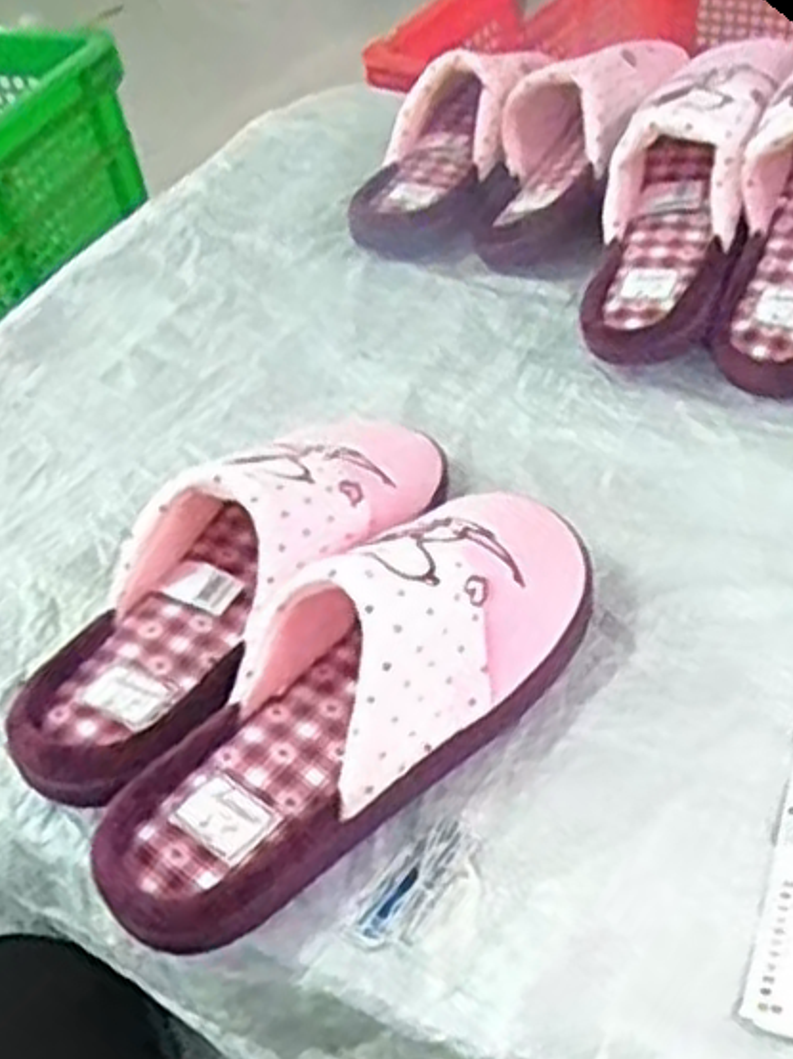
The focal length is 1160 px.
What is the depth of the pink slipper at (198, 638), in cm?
51.9
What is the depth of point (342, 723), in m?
0.420
